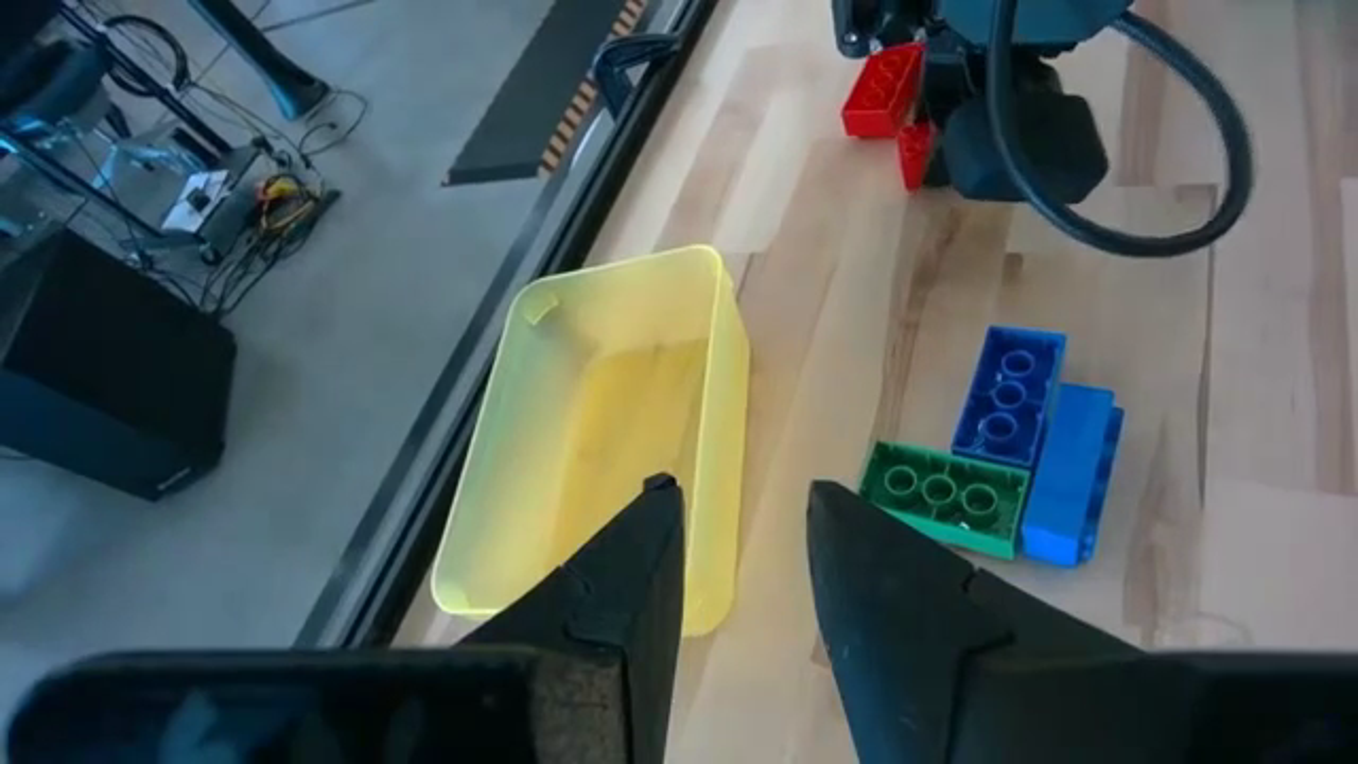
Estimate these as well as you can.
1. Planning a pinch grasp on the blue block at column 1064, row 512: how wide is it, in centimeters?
2.7 cm
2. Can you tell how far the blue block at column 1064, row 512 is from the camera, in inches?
9.8 in
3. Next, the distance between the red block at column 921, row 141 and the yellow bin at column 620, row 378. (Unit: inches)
8.6 in
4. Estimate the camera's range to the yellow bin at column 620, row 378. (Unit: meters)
0.409 m
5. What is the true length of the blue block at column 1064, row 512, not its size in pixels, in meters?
0.068 m
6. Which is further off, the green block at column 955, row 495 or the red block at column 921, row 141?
the red block
